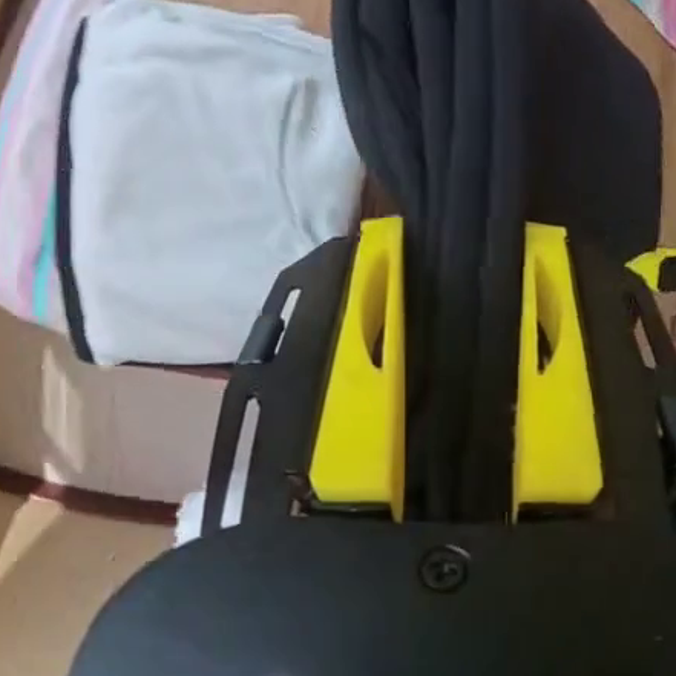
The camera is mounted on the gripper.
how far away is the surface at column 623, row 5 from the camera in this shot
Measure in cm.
Its depth is about 53.0 cm.
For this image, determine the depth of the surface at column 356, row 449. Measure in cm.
The camera is 7.4 cm from the surface at column 356, row 449.
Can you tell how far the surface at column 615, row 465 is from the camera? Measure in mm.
62 mm.
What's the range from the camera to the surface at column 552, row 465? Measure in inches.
Roughly 2.5 in.
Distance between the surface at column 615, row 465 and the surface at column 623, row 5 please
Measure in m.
About 0.944 m, straight-line.
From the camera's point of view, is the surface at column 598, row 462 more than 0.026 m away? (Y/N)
Y
